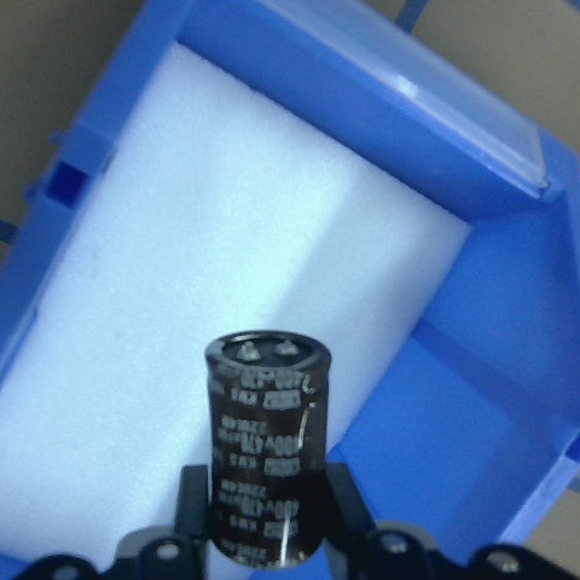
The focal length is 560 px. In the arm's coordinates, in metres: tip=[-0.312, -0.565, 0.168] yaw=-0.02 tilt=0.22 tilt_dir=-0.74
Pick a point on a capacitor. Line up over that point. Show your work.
Capacitor: at (266, 446)
Where the gripper would land: (263, 496)
Gap right in the picture ≈ -0.005 m
Gap up in the picture ≈ 0.029 m
Picture right, in the arm's axes = (cos(yaw), sin(yaw)) = (cos(-0.02), sin(-0.02)) = (1.000, -0.020)
Picture up, in the arm's axes = (-sin(yaw), cos(yaw)) = (0.020, 1.000)
Move = gap right × picture right + gap up × picture up = -0.005 × (1.000, -0.020) + 0.029 × (0.020, 1.000) = (-0.004, 0.029) m
Target = tip + move = (-0.312, -0.565) + (-0.004, 0.029) = (-0.316, -0.536) m
Length of the move = √((-0.004)² + 0.029²) = 0.029 m
Lined up already (within 0.02 m)? 0.029 ≥ 0.02, so no
